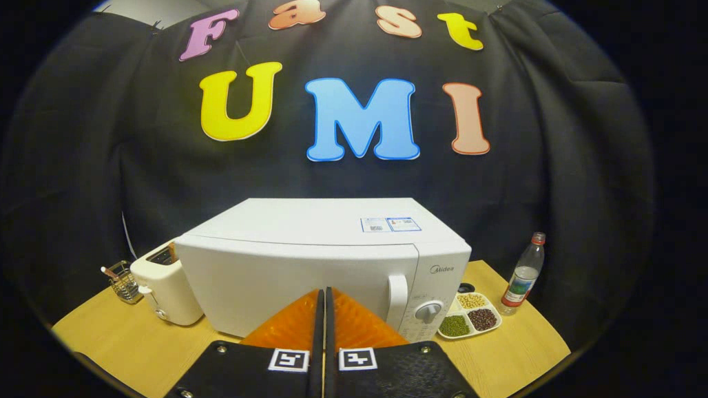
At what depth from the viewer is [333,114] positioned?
62.9 cm

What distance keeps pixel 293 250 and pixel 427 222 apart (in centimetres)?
19.8

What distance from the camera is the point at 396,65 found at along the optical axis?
1.999 feet

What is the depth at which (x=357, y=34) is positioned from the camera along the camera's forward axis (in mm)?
583

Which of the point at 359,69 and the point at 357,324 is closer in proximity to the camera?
the point at 357,324

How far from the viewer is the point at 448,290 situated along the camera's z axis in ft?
0.819

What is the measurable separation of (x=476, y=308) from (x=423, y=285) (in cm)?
27.6

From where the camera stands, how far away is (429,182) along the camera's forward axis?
67.7 centimetres

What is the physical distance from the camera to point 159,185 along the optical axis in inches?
23.69

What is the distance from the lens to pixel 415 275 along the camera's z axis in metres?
0.238

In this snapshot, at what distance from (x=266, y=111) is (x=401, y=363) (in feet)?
2.405

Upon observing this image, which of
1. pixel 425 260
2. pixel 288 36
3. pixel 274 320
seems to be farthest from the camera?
pixel 288 36

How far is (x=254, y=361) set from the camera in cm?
5.4

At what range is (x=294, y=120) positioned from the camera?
2.065 feet

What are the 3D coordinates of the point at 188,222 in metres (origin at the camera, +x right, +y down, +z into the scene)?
(-0.586, 0.095, 0.643)

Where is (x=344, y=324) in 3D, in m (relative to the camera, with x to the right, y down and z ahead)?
(-0.003, 0.073, 0.098)

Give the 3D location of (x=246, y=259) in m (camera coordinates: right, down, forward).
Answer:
(-0.121, 0.081, 0.229)

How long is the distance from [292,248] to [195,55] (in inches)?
37.95

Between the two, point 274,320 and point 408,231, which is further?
point 408,231

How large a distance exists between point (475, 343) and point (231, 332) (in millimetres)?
440

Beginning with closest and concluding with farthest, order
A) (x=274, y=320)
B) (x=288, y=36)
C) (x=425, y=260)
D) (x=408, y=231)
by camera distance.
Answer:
(x=274, y=320), (x=425, y=260), (x=408, y=231), (x=288, y=36)

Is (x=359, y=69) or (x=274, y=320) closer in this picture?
(x=274, y=320)

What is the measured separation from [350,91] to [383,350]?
70.6 cm
